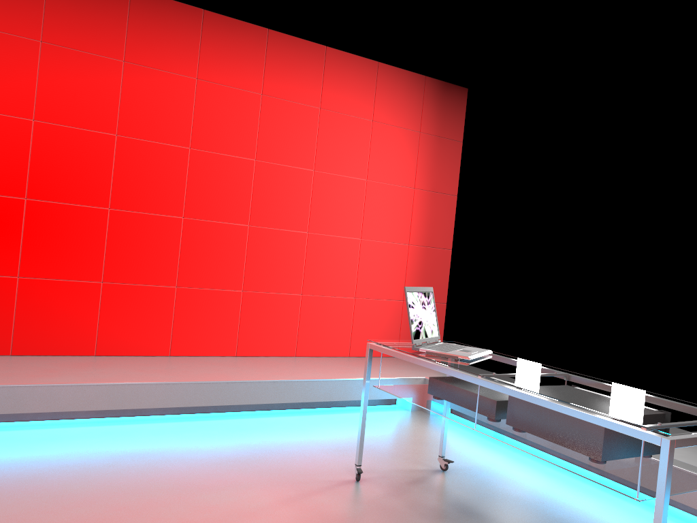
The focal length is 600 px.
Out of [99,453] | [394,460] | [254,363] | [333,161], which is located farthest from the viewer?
[333,161]

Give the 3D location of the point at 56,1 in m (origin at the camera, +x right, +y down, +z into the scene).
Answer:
(-1.86, -1.66, 3.85)

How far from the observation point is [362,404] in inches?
116

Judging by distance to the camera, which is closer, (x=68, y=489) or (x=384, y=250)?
(x=68, y=489)

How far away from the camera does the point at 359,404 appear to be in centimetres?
445

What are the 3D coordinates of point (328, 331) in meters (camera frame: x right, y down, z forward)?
(-0.17, 0.58, 4.98)

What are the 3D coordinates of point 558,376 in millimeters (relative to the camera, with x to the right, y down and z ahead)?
(843, 460, 2424)

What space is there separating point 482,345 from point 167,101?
10.4 ft

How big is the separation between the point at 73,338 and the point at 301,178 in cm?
203

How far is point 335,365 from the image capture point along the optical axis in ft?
15.2

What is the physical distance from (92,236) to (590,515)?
11.1 feet

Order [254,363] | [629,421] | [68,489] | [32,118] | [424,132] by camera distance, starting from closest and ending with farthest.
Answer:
[629,421] < [68,489] < [32,118] < [254,363] < [424,132]

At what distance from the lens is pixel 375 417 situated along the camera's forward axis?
417 cm

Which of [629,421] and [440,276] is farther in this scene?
[440,276]

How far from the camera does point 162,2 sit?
4.18m

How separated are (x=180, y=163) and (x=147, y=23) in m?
0.97

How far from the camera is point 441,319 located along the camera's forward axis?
557 cm

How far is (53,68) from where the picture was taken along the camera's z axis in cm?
386

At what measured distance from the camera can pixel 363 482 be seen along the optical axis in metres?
2.94

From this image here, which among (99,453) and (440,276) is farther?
(440,276)

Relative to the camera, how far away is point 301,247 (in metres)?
4.81

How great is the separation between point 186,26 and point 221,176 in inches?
41.9

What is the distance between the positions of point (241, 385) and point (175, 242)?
47.1 inches
